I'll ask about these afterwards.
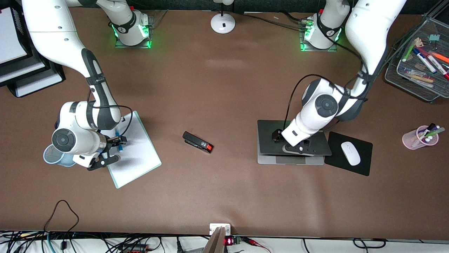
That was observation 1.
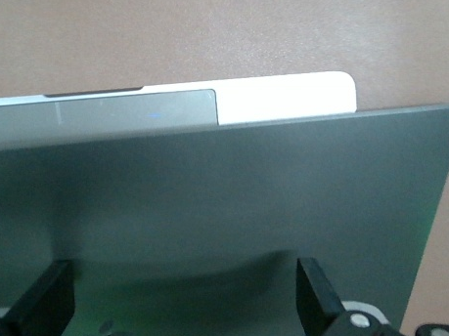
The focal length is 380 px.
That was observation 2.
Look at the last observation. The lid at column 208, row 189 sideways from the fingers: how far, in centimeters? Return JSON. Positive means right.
{"right_cm": 0.9}
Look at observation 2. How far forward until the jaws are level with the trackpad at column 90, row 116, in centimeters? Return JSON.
{"answer_cm": 5.3}
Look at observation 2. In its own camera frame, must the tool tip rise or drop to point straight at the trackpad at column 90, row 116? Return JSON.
{"answer": "up"}
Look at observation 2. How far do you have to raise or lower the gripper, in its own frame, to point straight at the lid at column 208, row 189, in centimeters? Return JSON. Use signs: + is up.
{"up_cm": 3.6}
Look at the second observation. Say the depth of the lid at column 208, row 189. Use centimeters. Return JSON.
{"answer_cm": 15.8}
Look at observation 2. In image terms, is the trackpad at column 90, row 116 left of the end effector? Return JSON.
{"answer": true}
